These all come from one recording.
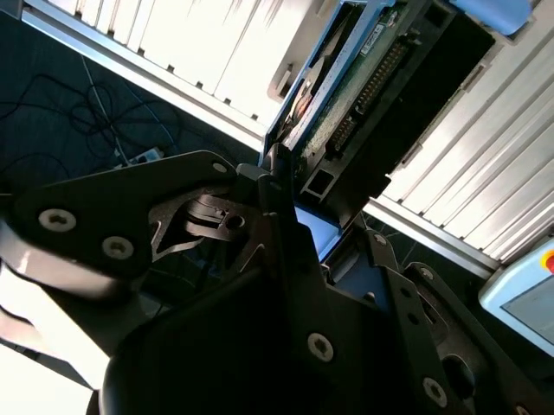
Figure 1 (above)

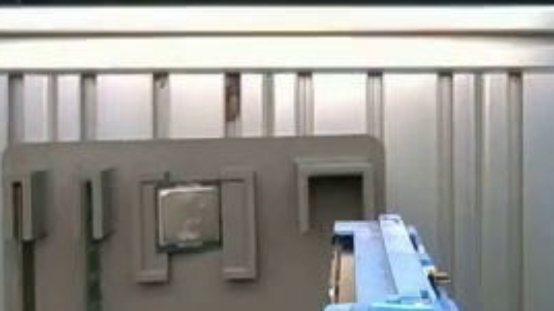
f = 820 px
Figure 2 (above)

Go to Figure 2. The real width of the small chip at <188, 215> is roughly 3.4 cm.
